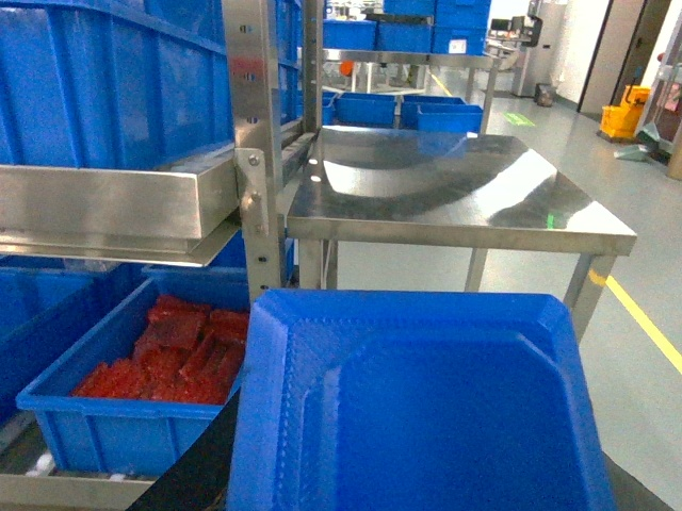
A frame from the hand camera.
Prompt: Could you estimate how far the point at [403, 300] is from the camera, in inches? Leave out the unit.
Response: 3.0

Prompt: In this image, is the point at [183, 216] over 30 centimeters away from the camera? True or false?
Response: true

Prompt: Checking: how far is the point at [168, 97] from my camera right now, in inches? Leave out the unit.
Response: 21.6

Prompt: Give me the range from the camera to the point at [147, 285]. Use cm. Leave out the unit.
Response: 108.6

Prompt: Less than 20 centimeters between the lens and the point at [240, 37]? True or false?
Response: false

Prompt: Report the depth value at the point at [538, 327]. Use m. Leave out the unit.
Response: 0.067

